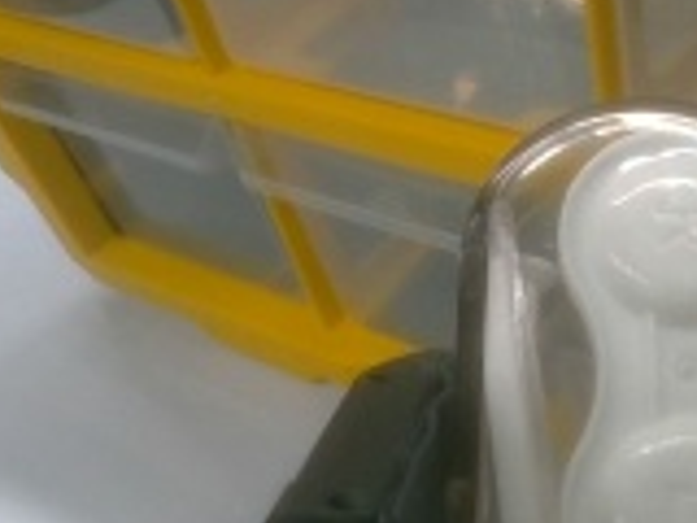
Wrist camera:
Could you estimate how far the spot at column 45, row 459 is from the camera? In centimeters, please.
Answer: 35.4 cm
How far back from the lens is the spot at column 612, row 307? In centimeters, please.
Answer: 7.9 cm
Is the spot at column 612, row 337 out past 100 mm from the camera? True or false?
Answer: False
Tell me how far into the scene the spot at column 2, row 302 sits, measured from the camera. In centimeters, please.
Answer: 43.3 cm
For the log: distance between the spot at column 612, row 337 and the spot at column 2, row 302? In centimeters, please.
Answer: 39.0 cm
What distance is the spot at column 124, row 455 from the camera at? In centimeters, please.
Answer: 34.5 cm
